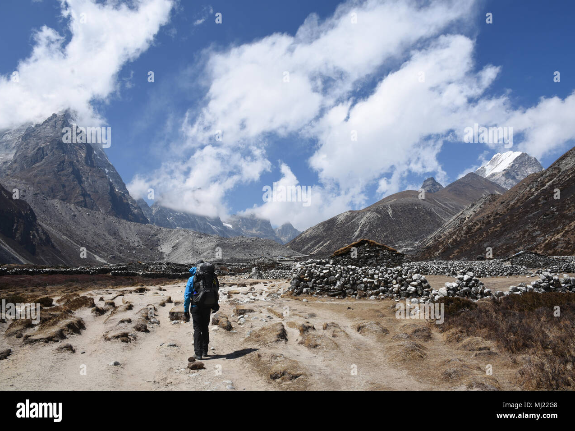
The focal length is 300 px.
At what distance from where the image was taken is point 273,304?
17260 mm

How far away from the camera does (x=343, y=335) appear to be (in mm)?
10306

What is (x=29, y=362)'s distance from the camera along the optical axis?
7.03 meters

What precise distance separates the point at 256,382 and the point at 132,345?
4.77m

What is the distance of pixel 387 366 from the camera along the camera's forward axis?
7.52 meters

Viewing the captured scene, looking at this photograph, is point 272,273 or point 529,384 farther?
point 272,273

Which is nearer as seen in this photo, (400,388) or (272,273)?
(400,388)

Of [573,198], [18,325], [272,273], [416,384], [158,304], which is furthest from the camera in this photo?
[573,198]

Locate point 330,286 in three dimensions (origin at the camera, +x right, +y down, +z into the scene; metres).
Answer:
(2.93, 4.84, 20.56)

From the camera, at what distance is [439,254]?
76514 mm

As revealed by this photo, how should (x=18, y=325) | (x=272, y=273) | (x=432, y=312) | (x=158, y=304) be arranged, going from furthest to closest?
(x=272, y=273)
(x=158, y=304)
(x=432, y=312)
(x=18, y=325)

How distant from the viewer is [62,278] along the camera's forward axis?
38.0 metres

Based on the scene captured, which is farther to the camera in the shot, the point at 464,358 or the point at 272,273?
the point at 272,273

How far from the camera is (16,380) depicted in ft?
19.4

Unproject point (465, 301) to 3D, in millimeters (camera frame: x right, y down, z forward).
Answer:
(6984, 3404, 11848)

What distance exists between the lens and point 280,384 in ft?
20.0

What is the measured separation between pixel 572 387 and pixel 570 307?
21.1ft

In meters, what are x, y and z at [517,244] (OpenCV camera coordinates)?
(40.57, 5.18, 53.30)

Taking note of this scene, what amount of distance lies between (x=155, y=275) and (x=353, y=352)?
48.4 metres

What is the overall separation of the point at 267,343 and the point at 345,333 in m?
2.95

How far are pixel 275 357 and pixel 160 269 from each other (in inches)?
2178

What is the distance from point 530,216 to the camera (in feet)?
197

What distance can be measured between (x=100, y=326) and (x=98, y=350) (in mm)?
3608
